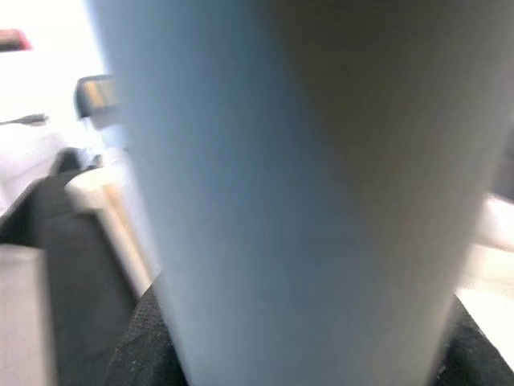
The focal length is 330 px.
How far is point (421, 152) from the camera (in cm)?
4.7
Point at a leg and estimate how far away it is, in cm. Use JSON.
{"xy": [304, 185], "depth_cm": 4.8}
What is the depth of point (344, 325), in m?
0.057
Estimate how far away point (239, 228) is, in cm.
5.1
